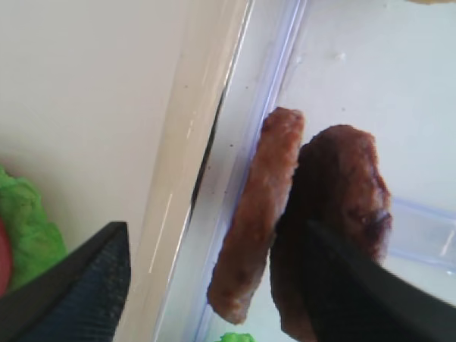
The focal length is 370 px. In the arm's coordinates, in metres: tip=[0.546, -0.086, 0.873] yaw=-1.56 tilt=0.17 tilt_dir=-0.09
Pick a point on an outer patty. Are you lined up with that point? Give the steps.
Outer patty: pixel (242, 257)
Going straight down, the gripper lands at: (214, 245)
Error right in the picture ≈ 0.009 m
Error up in the picture ≈ -0.001 m
Picture right, in the arm's axes = (cos(yaw), sin(yaw)) = (cos(-1.56), sin(-1.56)) = (0.011, -1.000)
Picture up, in the arm's axes = (-sin(yaw), cos(yaw)) = (1.000, 0.011)
Move = error right · picture right + error up · picture up = 0.009 · (0.011, -1.000) + (-0.001) · (1.000, 0.011) = (-0.001, -0.009) m
Target = tip + move = (0.546, -0.086) + (-0.001, -0.009) = (0.545, -0.095) m
Distance to move = √((-0.001)² + (-0.009)²) = 0.009 m
Lined up (within 0.02 m)? 0.009 < 0.02, so yes
